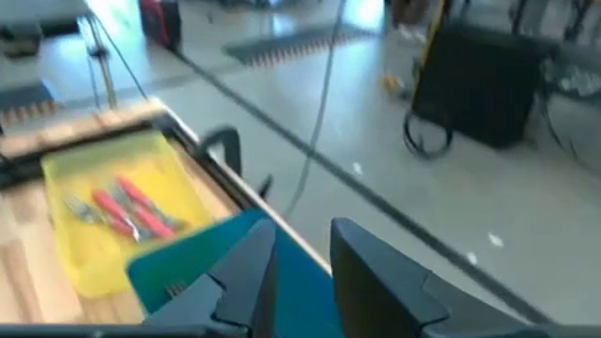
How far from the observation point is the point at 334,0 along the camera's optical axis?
191.13 inches

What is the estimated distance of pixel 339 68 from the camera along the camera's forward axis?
132.16 inches

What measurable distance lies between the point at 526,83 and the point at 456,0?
133.3 cm

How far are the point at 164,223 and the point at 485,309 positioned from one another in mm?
600

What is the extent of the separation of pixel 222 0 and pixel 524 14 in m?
3.081

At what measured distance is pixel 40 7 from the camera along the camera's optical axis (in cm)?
101.3

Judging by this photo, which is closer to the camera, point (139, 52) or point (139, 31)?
point (139, 52)

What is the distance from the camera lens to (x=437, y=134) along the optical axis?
257.0 cm

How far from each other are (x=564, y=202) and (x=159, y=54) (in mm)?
2924

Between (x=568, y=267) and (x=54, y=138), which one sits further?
(x=568, y=267)

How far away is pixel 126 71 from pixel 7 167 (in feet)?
8.590

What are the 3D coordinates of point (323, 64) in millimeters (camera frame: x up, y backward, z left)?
(815, -3391, -173)

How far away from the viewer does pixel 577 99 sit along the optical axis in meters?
2.473

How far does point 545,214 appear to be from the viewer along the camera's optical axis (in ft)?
6.710

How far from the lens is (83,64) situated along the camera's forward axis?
3.037 metres

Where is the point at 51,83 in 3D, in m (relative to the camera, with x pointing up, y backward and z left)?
(0.576, -2.765, 1.681)

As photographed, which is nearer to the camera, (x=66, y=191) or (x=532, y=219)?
(x=66, y=191)

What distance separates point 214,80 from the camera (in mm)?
3054

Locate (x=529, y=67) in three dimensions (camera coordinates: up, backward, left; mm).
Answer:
(502, -2204, -1121)

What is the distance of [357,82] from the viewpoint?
124.72 inches

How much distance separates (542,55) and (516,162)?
0.556m

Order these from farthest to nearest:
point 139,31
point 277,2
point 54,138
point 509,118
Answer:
point 277,2, point 139,31, point 509,118, point 54,138

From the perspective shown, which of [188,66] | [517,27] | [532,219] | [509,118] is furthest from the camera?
[188,66]
